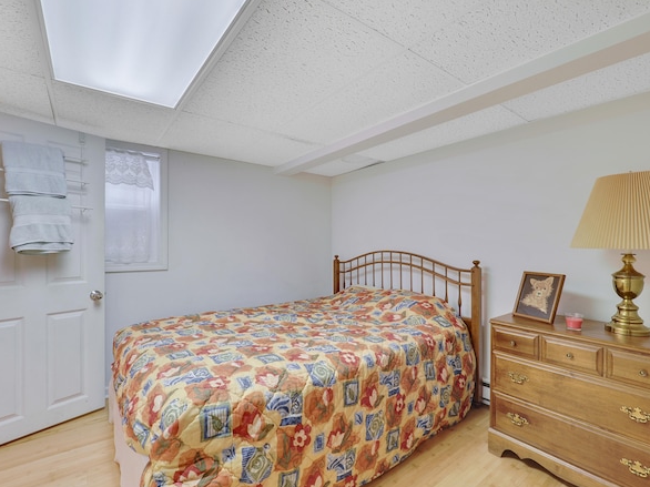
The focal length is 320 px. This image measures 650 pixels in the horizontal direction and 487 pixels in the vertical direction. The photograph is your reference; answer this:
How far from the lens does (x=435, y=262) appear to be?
2.77 metres

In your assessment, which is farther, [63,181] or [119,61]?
[63,181]

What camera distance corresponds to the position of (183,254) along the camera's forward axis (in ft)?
9.52

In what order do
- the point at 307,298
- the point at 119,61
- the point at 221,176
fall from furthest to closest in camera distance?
the point at 307,298
the point at 221,176
the point at 119,61

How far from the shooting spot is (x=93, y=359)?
237 centimetres

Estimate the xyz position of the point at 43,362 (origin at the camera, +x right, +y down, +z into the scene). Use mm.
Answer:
(-1879, 793, 2142)

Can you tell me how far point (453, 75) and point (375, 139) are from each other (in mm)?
769

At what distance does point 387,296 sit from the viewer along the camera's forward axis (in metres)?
2.74

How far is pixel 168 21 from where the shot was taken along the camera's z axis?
4.11 ft

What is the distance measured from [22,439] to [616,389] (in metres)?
3.40

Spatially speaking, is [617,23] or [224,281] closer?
[617,23]

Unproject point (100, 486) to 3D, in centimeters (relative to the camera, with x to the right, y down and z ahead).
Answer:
(-116, 126, 166)

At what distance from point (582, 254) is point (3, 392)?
3721 millimetres

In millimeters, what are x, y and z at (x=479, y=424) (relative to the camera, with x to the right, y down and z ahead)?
(1088, 1271, 2261)

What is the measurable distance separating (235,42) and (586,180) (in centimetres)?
217

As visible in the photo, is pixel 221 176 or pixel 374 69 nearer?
pixel 374 69

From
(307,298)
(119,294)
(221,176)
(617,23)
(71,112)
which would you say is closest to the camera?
(617,23)

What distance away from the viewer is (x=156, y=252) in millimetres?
2765

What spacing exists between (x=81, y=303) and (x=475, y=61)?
2873 millimetres

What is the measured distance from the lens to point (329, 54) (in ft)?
4.71

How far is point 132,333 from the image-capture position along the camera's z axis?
80.5 inches

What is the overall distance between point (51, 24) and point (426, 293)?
2873 millimetres

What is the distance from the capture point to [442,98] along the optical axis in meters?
1.85
